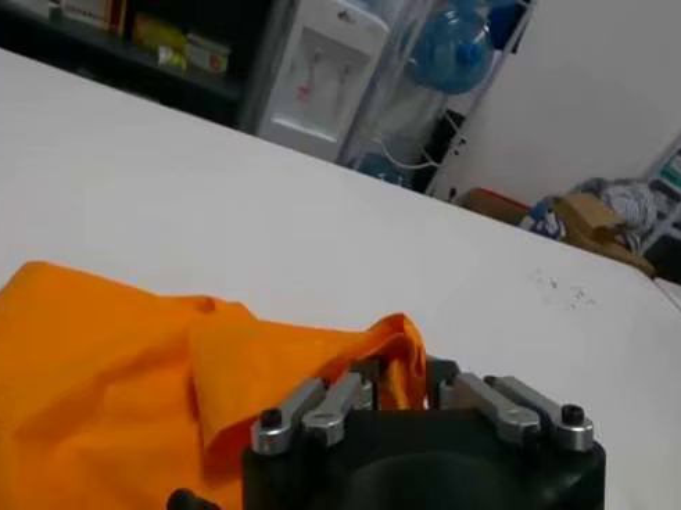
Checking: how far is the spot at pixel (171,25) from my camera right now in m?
1.66
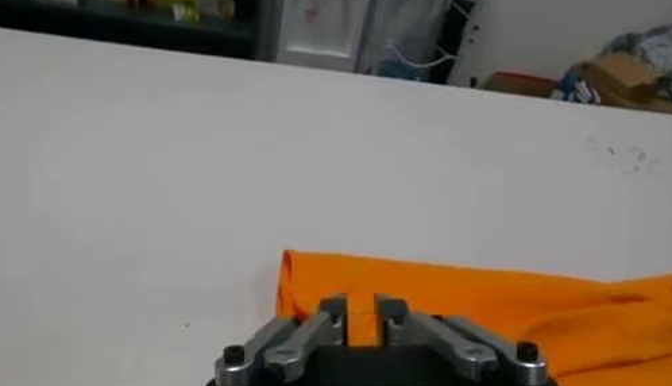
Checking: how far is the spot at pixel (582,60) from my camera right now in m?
2.28
